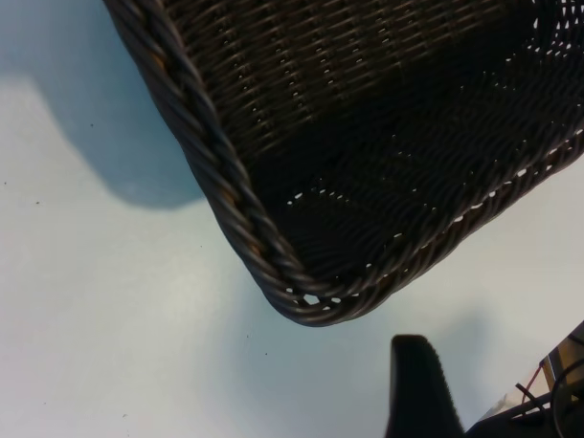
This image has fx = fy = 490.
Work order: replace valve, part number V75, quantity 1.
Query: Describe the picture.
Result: A dark brown woven basket, empty where visible, sits on a pale, speckled surface, with a blurry black gripper finger and some wires at the lower right.
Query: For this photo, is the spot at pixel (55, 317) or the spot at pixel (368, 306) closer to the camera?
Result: the spot at pixel (368, 306)
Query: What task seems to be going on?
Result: Possibly reaching toward a basket
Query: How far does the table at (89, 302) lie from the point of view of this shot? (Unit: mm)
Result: 167 millimeters
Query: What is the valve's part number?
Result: The valve's part number is V75.
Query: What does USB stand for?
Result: Universal Serial Bus
